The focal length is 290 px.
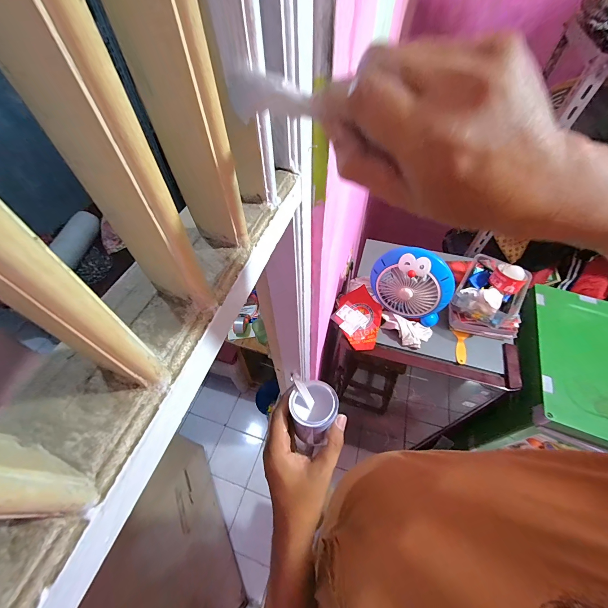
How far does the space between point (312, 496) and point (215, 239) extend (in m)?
0.276

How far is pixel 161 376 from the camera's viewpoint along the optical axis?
0.612 feet

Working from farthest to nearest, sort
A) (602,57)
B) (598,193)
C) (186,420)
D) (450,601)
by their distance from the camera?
(186,420) → (602,57) → (450,601) → (598,193)

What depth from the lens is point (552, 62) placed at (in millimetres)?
1062

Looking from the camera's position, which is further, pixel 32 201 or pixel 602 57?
pixel 602 57

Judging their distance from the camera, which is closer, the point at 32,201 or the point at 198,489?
the point at 32,201

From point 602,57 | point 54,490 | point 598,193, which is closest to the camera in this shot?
point 54,490

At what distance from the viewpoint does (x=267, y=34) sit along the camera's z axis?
0.240 metres

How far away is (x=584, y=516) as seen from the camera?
7.92 inches

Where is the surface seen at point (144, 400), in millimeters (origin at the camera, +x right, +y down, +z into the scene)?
(-104, 62, 186)

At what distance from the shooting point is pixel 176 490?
4.151 feet

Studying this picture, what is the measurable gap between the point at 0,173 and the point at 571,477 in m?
0.450

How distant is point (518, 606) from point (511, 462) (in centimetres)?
13.4

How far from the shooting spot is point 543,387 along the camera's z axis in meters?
0.812

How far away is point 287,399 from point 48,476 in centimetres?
23.5

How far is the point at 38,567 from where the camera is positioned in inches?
5.54

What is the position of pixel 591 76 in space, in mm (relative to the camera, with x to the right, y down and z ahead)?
(765, -604, 762)

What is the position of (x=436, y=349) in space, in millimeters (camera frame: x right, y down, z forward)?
(419, 146, 910)

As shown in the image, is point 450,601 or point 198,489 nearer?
point 450,601

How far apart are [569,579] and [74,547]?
29.3 cm

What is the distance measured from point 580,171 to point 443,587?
29.0 centimetres

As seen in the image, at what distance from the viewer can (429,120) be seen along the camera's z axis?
0.118 m

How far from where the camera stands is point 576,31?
0.914 meters
